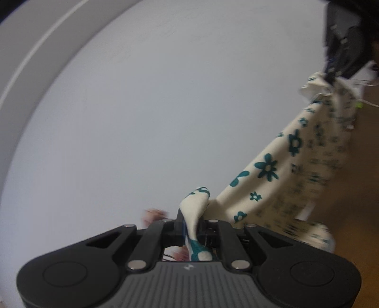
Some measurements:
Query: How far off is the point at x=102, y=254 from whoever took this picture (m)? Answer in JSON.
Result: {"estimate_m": 0.062}
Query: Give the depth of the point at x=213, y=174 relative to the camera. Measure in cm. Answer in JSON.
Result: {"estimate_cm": 74.8}
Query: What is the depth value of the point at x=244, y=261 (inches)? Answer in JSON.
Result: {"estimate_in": 2.4}
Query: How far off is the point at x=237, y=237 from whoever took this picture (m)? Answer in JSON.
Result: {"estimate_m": 0.084}
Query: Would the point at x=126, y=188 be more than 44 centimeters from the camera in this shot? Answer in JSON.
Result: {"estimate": true}
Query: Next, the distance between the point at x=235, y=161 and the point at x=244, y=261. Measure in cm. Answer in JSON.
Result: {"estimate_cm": 70.6}
